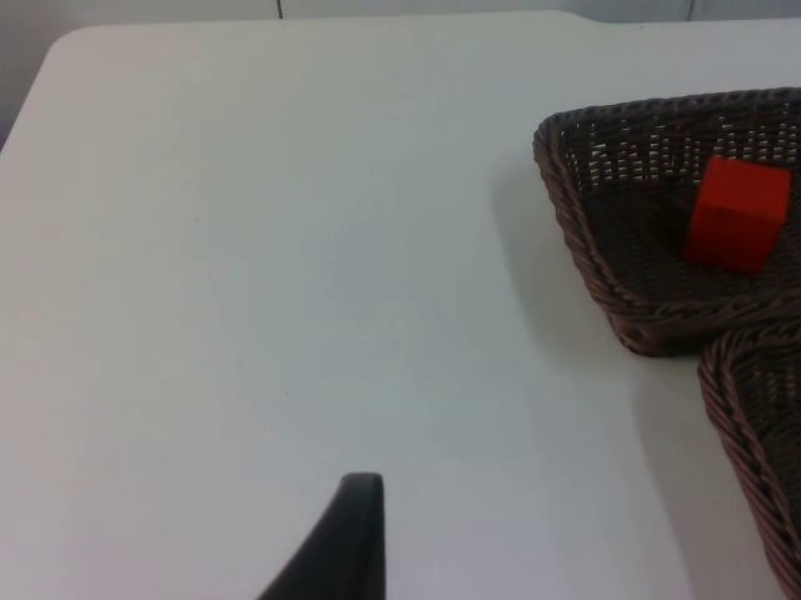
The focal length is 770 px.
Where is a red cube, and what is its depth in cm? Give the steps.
Position in the image: (737, 211)
Endpoints: (726, 269), (750, 163)
Size in pixels = sqrt((750 - 726)^2 + (269 - 163)^2) = 109 px
Physical size ≈ 6.7 cm
Depth = focal length * physical size / size in pixels = 770 * 6.7 / 109 = 47.3 cm
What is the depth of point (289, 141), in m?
0.619
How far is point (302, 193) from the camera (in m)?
0.579
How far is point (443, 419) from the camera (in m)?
0.449
